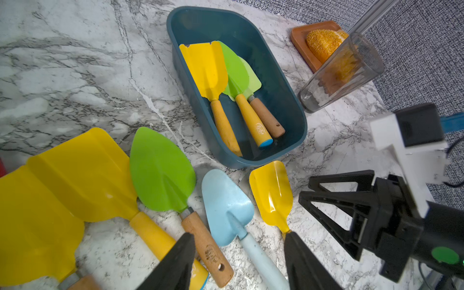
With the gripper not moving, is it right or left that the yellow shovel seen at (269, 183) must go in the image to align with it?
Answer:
Left
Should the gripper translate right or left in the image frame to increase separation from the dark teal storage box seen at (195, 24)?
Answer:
Right
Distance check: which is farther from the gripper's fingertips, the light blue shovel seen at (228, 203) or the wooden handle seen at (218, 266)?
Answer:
The light blue shovel
